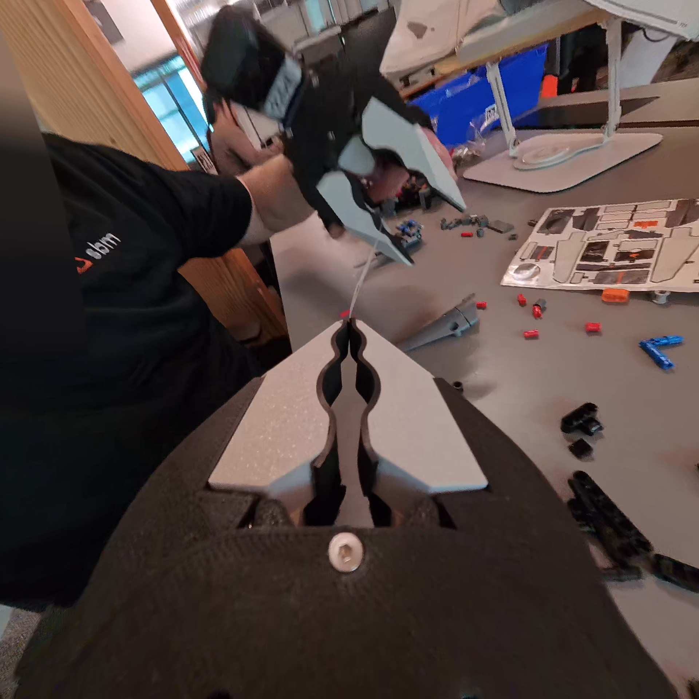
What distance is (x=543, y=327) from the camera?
0.24m

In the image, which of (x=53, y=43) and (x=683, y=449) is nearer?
(x=683, y=449)

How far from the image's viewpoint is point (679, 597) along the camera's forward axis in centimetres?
12.1

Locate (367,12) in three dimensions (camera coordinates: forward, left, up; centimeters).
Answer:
(467.4, -28.7, 536.5)

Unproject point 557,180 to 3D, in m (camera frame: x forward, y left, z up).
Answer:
(0.398, -0.283, 0.229)

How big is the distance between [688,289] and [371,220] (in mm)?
229

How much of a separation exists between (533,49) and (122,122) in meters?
0.93

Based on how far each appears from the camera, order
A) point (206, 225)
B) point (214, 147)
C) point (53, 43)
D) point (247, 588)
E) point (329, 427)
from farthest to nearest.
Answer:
point (214, 147) → point (53, 43) → point (206, 225) → point (329, 427) → point (247, 588)

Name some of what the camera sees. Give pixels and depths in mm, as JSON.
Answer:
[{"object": "long grey tapered lego shell", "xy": [442, 329], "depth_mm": 267}, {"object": "thin white strip", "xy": [363, 276], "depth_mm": 385}, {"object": "printed sticker sheet", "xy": [612, 245], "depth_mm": 265}, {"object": "grey tabletop", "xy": [567, 363], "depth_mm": 211}]

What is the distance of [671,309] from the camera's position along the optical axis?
0.691ft

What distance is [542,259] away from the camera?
288 millimetres

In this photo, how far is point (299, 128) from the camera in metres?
0.24

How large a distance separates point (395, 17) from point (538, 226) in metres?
6.40

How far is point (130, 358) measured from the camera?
0.28 meters

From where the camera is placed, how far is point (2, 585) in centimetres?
22.5

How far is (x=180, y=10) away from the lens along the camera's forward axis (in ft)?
15.28

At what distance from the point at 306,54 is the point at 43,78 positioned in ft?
4.99

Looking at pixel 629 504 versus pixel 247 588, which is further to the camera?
pixel 629 504
